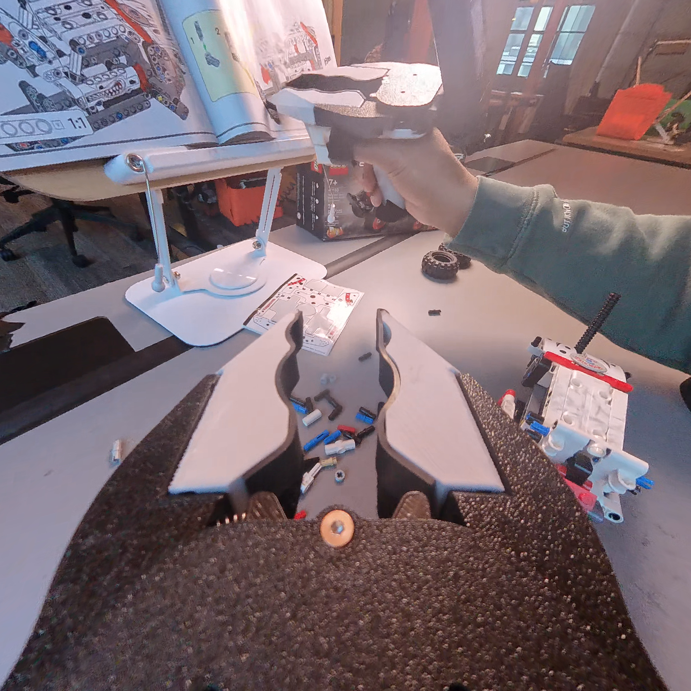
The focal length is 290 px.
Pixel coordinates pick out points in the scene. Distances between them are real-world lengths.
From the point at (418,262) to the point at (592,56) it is 538cm.
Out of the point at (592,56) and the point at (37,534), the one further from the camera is the point at (592,56).
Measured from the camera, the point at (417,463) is 7cm away.
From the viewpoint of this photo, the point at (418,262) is 48cm away.
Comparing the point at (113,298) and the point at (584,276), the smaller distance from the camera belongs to the point at (584,276).
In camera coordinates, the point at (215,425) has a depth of 8cm.
